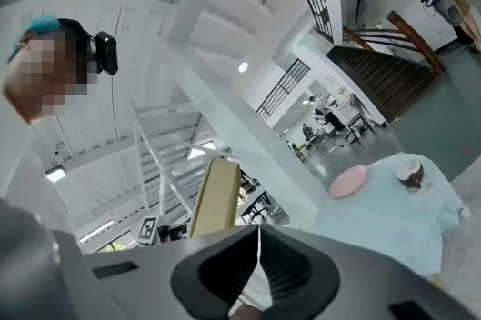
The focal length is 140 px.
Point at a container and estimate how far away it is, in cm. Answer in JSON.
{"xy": [216, 192], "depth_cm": 18.9}
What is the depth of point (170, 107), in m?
0.92
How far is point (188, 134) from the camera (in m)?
1.30
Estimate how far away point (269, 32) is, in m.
5.07
